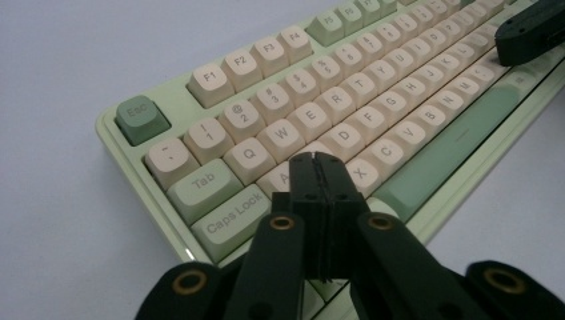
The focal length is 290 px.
<question>Camera distance of pixel (407, 182)? A rough figure will do.</question>
<answer>Close to 0.13 m.</answer>
<question>Could you figure out which of pixel (163, 42) and pixel (244, 199) is farther away?</question>
<answer>Pixel (163, 42).</answer>
<question>closer one? pixel (117, 272) / pixel (137, 34)</question>
<answer>Pixel (117, 272) is closer.</answer>
<question>Calculate the distance from pixel (407, 182) to pixel (137, 34). A rough figure will do.</question>
<answer>Somewhere around 0.22 m.</answer>
